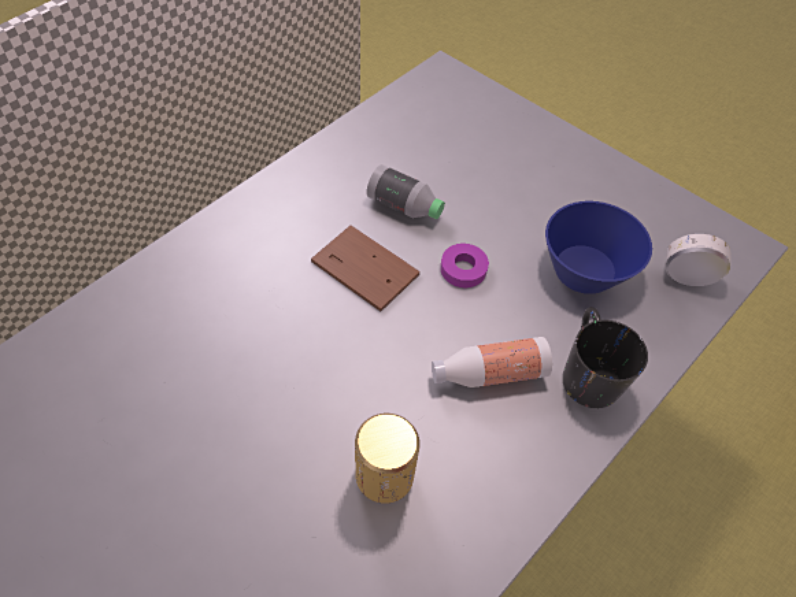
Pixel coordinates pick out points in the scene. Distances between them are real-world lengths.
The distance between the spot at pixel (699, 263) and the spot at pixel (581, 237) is 17.0 cm.
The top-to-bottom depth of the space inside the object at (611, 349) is 8.4 cm.
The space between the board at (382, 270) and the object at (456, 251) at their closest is 3.3 cm.
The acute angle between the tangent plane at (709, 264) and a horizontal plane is 90 degrees.
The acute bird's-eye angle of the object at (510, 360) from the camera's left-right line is 11 degrees.
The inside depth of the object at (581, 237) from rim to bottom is 6.7 cm.
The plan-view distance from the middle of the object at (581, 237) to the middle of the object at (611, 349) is 19.7 cm.
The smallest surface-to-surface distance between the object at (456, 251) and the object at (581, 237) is 8.8 cm.
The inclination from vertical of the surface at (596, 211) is 22 degrees.
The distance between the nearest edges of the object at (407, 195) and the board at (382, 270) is 6.0 cm.
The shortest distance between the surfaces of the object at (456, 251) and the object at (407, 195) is 5.6 cm.
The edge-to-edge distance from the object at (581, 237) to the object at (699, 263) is 3.7 cm.
